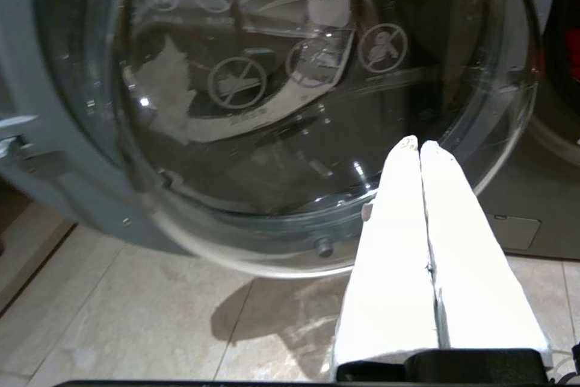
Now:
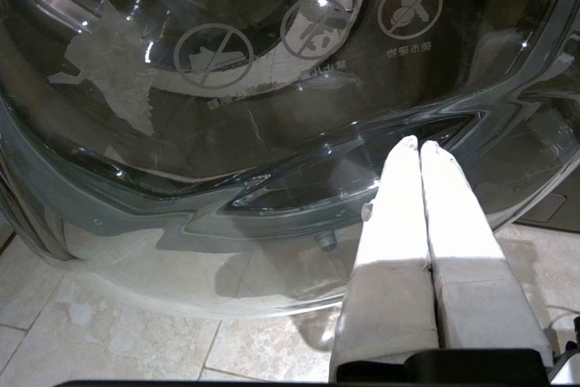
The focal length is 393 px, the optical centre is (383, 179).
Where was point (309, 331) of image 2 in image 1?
[308, 365]
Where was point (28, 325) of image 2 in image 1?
[32, 371]
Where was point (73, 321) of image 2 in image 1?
[76, 366]
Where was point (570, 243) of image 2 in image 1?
[552, 269]
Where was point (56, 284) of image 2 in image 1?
[62, 331]
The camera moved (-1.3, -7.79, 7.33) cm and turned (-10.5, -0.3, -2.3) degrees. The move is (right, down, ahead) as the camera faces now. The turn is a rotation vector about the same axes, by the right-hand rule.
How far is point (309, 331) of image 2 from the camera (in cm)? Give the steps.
In image 1: (308, 365)
Lens distortion: small
With the camera's turn undone = (308, 365) rotated by (10.5, 0.3, 2.3) degrees = (309, 280)
Shift in y = 280 − 331 = -51 px
Pixels from centre = 280 − 179 = 101 px
Depth = (focal length × move down − pixels from centre × move ahead) ÷ shift = (393 × (-7.79) − 101 × 7.33) ÷ (-51) = (-3061.47 − 740.33) ÷ (-51) = -3801.8 ÷ (-51) = 74.5 cm
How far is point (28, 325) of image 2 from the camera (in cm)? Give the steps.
In image 1: (32, 371)
Lens distortion: small
With the camera's turn undone = (32, 371) rotated by (10.5, 0.3, 2.3) degrees = (53, 275)
Shift in y = 275 − 325 = -50 px
Pixels from centre = 275 − 179 = 96 px
Depth = (focal length × move down − pixels from centre × move ahead) ÷ shift = (393 × (-7.79) − 96 × 7.33) ÷ (-50) = (-3061.47 − 703.68) ÷ (-50) = -3765.15 ÷ (-50) = 75.3 cm
